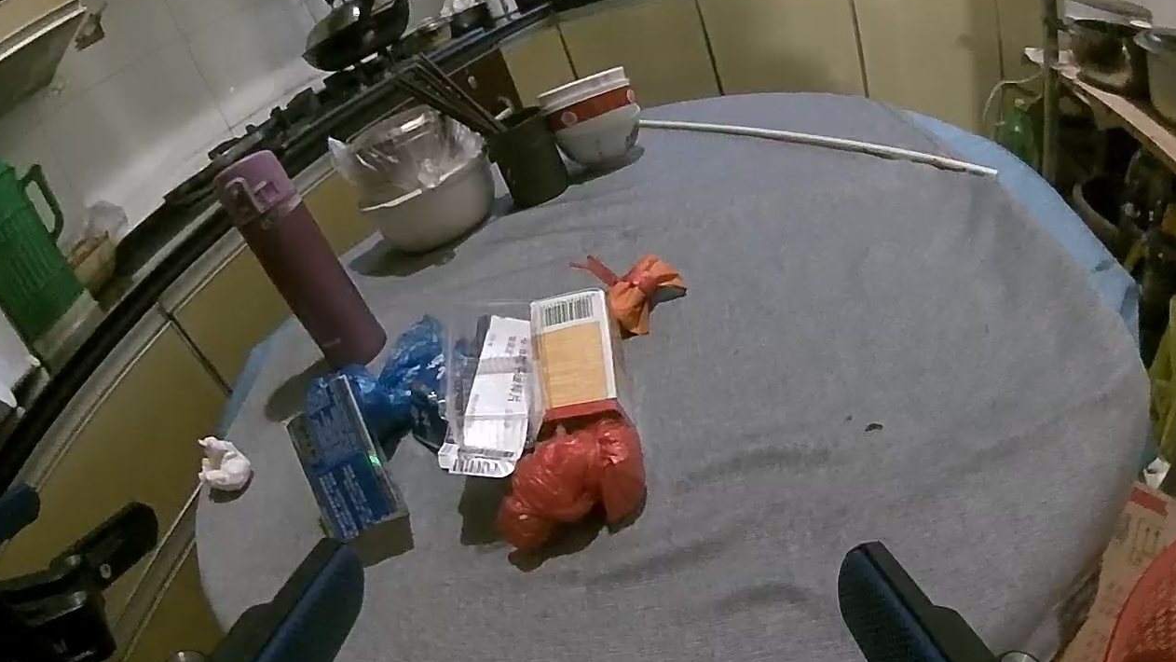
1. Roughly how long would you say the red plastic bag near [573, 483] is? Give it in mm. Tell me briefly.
Best guess, 78 mm.
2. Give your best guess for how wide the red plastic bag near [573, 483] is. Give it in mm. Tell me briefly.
About 50 mm across.
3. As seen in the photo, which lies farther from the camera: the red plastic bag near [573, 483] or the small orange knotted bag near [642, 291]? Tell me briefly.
Looks like the small orange knotted bag.
